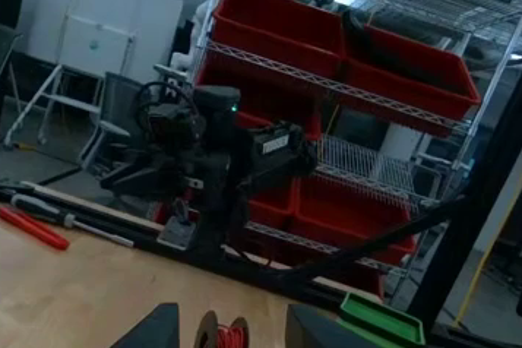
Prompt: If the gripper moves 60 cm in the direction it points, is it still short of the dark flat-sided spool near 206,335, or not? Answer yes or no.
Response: No.

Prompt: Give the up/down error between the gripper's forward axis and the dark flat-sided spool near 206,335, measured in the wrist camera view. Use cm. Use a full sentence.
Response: Looking through the wrist camera, the vertical separation between the gripper's forward line and the dark flat-sided spool near 206,335 is 18.6 cm down.

